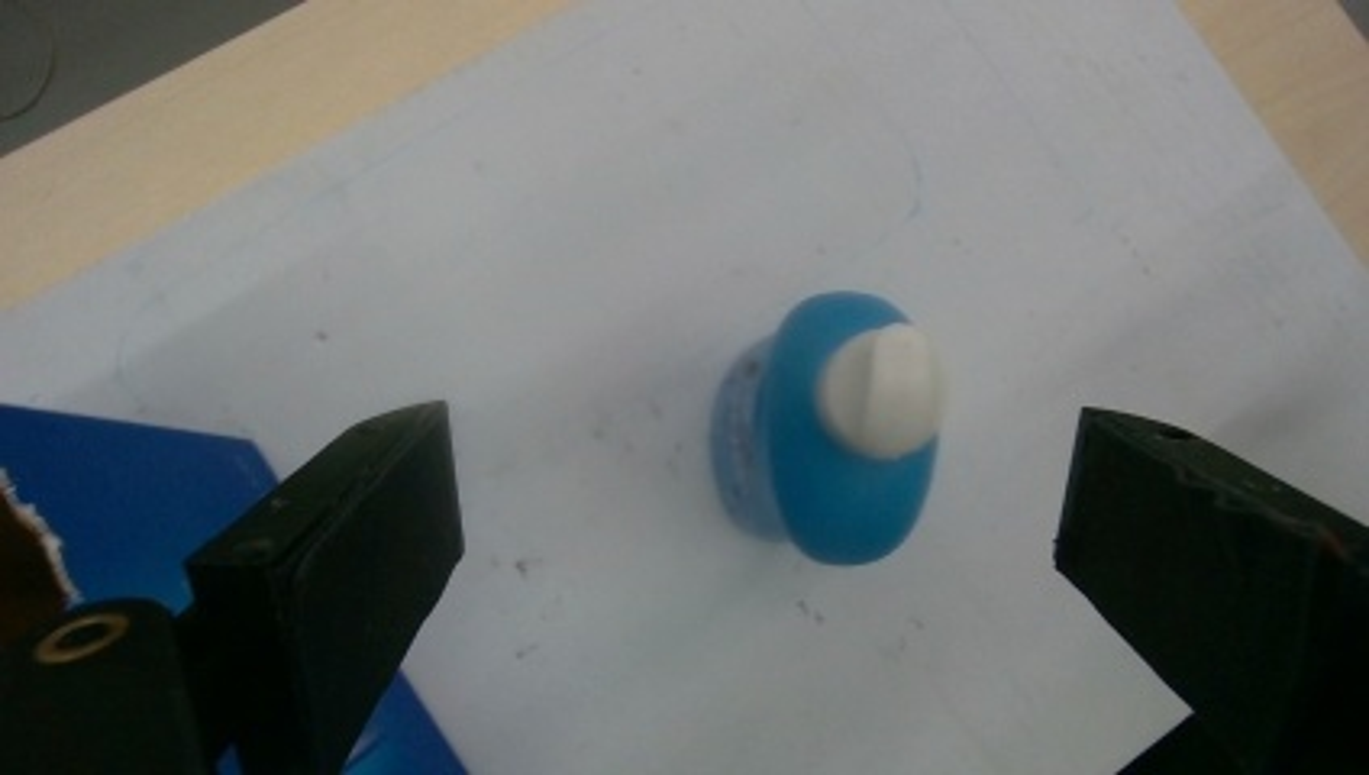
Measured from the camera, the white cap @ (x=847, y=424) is 177 millimeters away.
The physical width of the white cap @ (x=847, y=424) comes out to 29 millimeters.
